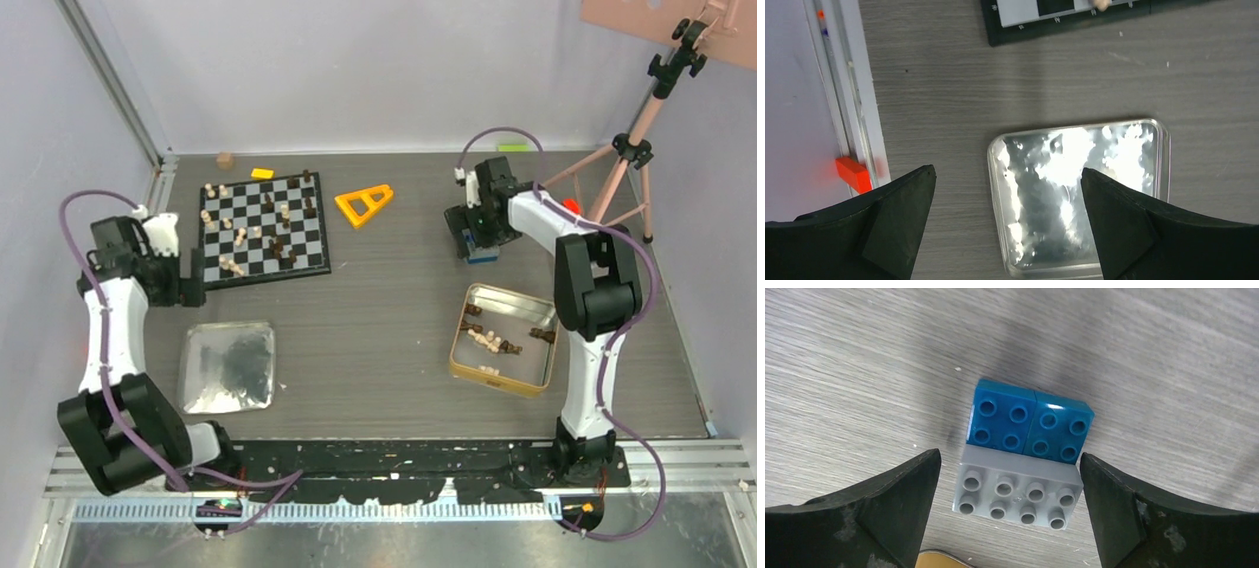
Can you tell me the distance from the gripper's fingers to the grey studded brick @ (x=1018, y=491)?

2.5 cm.

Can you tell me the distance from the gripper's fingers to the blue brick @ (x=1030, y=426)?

2.6 cm.

